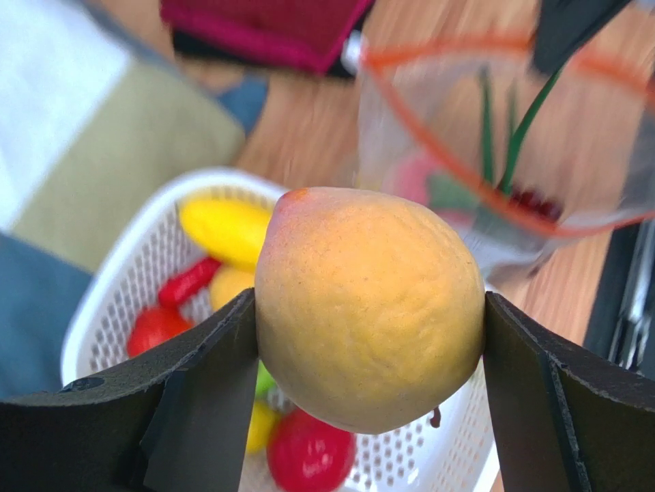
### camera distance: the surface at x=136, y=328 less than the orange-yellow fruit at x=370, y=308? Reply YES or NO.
NO.

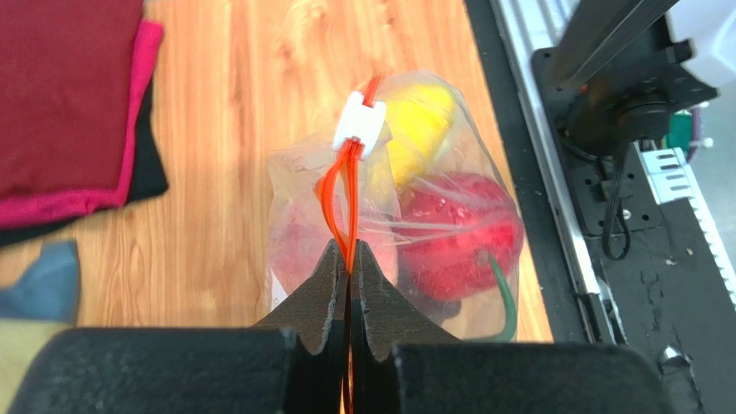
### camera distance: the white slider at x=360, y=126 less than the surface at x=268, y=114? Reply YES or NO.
YES.

